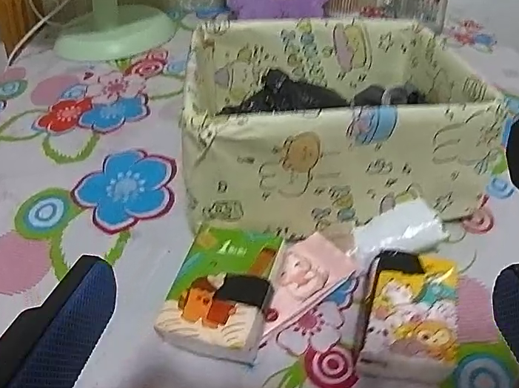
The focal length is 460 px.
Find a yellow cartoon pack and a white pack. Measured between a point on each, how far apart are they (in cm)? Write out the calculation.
Yellow cartoon pack: pixel (411, 312), depth ≈ 22.1 cm
White pack: pixel (405, 227), depth ≈ 27.0 cm
Difference in the image plane ≈ 3.7 cm
Depth difference = 27.0 - 22.1 = 4.9 cm
Straight-line distance = sqrt(difference in the image plane^2 + depth difference^2) = sqrt(3.7^2 + 4.9^2) = 6.1 cm
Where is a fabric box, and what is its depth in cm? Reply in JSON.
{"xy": [340, 131], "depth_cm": 24.1}
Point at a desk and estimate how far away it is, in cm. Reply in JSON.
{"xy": [60, 205], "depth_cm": 30.8}
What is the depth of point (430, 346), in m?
0.202
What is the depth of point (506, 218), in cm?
31.6
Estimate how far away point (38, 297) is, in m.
0.236
